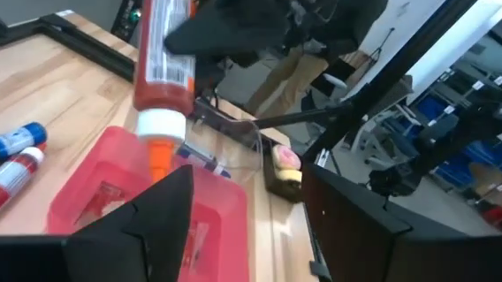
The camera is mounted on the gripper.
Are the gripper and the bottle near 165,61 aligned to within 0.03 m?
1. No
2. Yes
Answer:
1. No
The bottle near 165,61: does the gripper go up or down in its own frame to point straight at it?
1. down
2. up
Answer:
2. up
